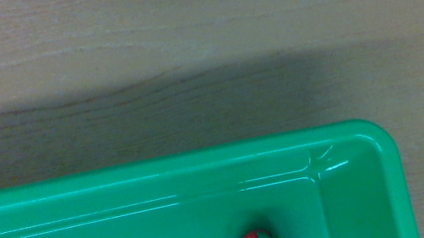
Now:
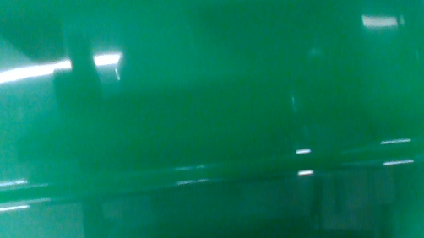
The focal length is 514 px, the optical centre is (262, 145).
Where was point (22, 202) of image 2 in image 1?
[156, 206]
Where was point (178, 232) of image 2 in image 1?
[210, 213]
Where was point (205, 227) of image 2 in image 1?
[220, 210]
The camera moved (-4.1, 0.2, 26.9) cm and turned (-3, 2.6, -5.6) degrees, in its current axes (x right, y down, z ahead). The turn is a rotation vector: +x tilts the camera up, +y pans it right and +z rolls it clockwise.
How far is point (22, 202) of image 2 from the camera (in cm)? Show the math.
In image 1: (156, 206)
Lens distortion: small
With the camera's turn undone = (156, 206) rotated by (3, -2.6, 5.6) degrees = (128, 168)
Parallax in x = 128 - 22 = 106 px
Pixels from centre = 128 - 262 = -134 px
Depth = (focal length * move right - pixels from centre * move ahead) / parallax = (514 * (-4.1) - (-134) * 26.9) / 106 = (-2107.4 - (-3604.6)) / 106 = 1497.2 / 106 = 14.1 cm
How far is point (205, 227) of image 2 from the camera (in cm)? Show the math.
In image 1: (220, 210)
Lens distortion: small
With the camera's turn undone = (220, 210) rotated by (3, -2.6, 5.6) degrees = (192, 178)
Parallax in y = 178 - 227 = -49 px
Pixels from centre = 178 - 145 = 33 px
Depth = (focal length * move down - pixels from centre * move ahead) / parallax = (514 * 0.2 - 33 * 26.9) / (-49) = (102.8 - 887.7) / (-49) = -784.9 / (-49) = 16.0 cm
